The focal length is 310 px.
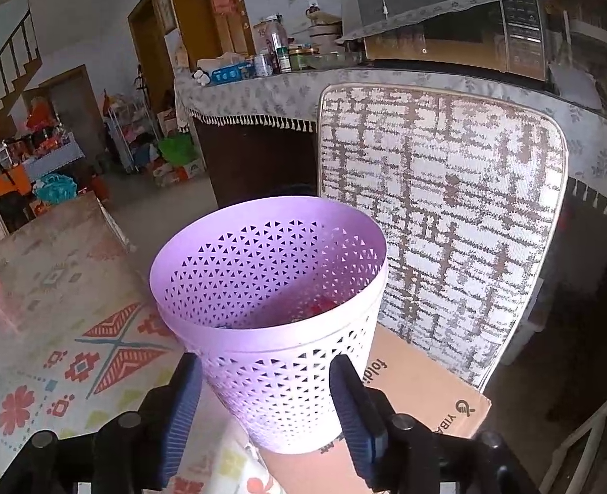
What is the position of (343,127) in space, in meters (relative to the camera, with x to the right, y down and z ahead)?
(0.071, -0.202, 0.494)

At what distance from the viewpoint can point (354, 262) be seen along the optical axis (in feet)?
1.11

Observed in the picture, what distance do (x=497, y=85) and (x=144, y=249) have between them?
6.769ft

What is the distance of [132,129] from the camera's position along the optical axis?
3.40m

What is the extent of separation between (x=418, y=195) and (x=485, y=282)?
0.526ft

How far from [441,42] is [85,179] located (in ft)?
10.55

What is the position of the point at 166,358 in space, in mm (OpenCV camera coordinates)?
(-99, 80, 199)

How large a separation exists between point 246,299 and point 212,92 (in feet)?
4.10

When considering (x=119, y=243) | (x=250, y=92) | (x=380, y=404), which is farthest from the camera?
(x=250, y=92)

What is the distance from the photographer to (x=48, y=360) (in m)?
0.20

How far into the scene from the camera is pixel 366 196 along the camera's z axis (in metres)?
0.51

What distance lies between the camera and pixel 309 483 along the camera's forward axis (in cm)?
29.0

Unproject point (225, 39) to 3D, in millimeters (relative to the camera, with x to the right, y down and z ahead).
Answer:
(-642, -1957, 2348)

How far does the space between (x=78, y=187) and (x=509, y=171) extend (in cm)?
325.8

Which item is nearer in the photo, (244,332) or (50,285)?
(244,332)

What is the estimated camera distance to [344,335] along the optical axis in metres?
0.20

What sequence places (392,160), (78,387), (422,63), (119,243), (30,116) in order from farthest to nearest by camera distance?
(30,116) > (422,63) > (392,160) > (119,243) > (78,387)

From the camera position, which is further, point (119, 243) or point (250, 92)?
point (250, 92)

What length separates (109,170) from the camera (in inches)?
144.83

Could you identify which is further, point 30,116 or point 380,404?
point 30,116

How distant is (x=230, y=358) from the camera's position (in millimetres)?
194

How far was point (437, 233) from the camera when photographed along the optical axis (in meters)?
0.43

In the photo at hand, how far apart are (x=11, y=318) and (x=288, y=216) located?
15.26 inches
